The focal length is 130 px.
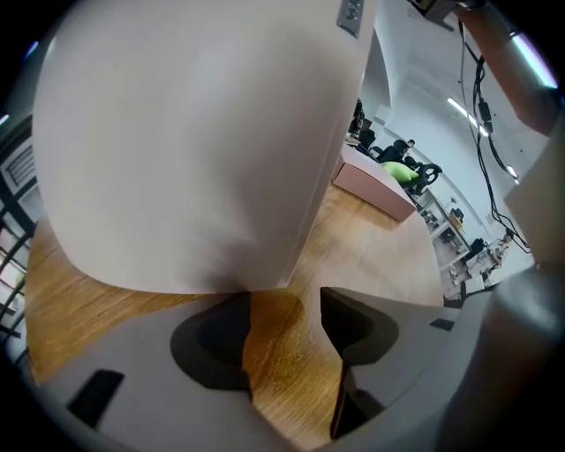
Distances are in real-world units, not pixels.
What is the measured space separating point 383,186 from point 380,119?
502.6 centimetres

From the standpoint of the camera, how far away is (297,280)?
0.128m

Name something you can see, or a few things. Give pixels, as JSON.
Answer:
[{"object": "folder", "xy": [194, 132]}]

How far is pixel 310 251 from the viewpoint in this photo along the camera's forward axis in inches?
6.13

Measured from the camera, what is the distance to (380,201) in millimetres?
279

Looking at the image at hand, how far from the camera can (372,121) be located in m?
3.169

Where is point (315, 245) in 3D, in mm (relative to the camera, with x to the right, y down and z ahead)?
(40, 27, 164)

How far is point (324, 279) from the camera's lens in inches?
5.38

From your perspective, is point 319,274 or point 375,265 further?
point 375,265

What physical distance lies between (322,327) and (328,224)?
13.8cm

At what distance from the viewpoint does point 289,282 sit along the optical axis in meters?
0.126

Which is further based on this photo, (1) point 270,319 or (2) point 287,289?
(2) point 287,289

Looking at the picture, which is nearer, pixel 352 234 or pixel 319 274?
pixel 319 274

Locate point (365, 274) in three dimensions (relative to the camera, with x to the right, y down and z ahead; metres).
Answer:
(0.108, 0.067, 0.155)

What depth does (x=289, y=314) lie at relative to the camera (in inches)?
4.21

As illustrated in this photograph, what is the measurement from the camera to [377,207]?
292 millimetres

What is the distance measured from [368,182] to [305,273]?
254 mm

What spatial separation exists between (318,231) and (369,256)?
9.1 centimetres
